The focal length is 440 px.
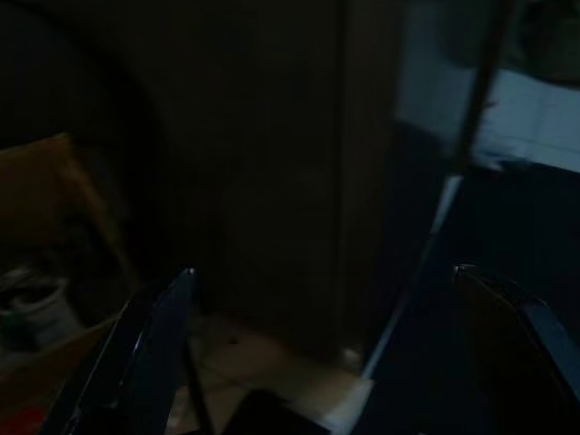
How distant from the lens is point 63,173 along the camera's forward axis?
532 millimetres

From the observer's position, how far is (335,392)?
2.681 ft

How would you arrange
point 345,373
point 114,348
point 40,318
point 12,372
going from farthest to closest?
point 345,373, point 40,318, point 12,372, point 114,348

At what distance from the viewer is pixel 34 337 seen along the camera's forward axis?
459 millimetres

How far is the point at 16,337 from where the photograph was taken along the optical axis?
452 mm

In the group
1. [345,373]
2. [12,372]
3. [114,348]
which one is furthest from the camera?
[345,373]

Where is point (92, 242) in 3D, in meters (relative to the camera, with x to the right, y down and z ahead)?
(-0.234, 0.030, 0.520)

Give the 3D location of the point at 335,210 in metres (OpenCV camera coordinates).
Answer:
(0.055, -0.009, 0.519)

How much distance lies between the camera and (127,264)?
510mm

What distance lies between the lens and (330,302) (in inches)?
26.35

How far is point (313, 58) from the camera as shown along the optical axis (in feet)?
1.296

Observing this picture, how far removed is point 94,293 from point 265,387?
0.448 meters

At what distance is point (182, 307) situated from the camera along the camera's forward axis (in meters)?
0.102

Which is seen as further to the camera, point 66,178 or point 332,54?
point 66,178

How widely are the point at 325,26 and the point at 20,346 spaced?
16.88 inches

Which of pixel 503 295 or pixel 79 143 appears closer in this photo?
pixel 503 295

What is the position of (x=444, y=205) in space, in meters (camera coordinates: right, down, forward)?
(0.401, -0.033, 1.137)

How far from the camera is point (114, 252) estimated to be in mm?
516

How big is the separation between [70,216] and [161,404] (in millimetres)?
514

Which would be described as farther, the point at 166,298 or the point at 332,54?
the point at 332,54

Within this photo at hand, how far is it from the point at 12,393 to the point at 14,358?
94mm

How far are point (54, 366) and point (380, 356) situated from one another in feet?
2.089
